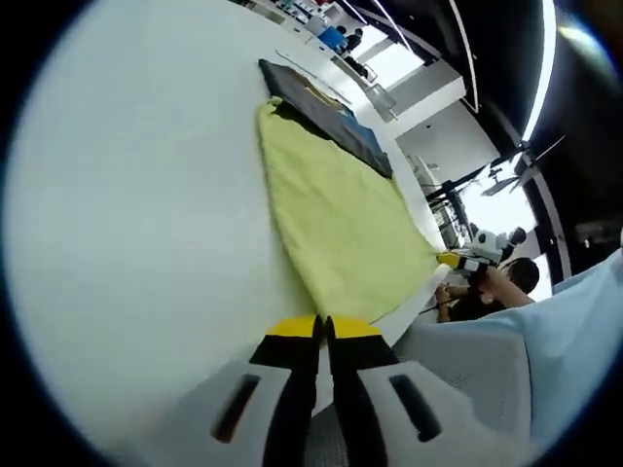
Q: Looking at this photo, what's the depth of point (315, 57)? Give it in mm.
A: about 592 millimetres
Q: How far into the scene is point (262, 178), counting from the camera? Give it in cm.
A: about 15.3 centimetres
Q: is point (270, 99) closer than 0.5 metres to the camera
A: yep
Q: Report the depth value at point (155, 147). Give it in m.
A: about 0.091 metres
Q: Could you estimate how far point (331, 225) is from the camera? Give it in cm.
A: about 19.4 centimetres
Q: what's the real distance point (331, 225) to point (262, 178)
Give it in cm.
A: about 7.8 centimetres
